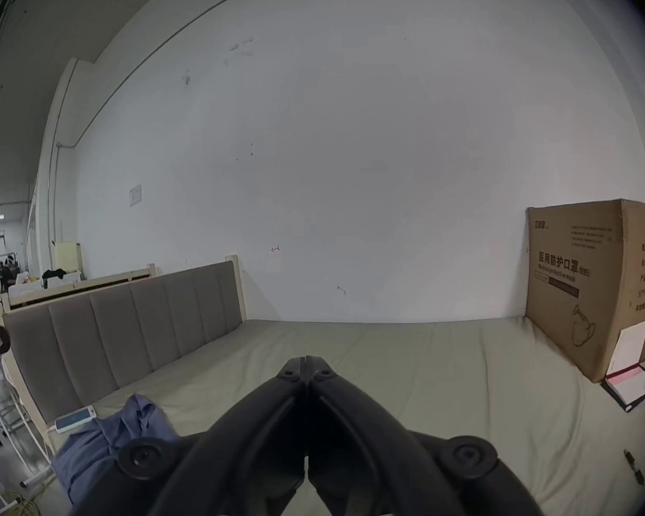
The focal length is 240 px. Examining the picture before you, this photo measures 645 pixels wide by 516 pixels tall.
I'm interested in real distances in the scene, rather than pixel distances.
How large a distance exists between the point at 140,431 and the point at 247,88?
5.487 ft

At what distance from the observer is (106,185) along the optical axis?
1769 mm

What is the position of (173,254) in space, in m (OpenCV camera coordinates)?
(-1.063, -0.027, 1.461)

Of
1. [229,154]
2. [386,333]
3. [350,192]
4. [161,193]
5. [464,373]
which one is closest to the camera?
[464,373]

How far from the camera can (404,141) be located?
94.7 centimetres

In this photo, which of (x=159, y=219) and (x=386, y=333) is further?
(x=159, y=219)

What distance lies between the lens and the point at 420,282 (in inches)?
39.51

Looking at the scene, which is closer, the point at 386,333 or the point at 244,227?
the point at 386,333

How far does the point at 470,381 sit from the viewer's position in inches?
20.48

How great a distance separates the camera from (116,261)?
5.914 ft

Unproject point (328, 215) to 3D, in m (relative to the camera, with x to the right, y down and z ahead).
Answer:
(0.032, -0.200, 1.098)

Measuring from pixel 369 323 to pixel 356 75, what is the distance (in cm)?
124.3

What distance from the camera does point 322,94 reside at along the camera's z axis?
102.2 cm

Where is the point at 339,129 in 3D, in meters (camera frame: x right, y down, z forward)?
(0.091, -0.617, 1.026)

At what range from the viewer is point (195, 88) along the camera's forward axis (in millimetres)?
1259

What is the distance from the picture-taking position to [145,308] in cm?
69.9

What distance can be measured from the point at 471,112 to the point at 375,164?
1.818 ft

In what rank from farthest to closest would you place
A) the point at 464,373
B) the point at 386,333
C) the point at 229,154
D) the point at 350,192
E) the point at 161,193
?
the point at 161,193 → the point at 229,154 → the point at 350,192 → the point at 386,333 → the point at 464,373

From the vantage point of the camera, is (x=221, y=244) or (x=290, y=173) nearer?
(x=290, y=173)

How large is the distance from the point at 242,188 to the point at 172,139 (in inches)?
33.15

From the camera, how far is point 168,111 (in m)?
1.358

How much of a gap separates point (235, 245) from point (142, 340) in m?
0.743
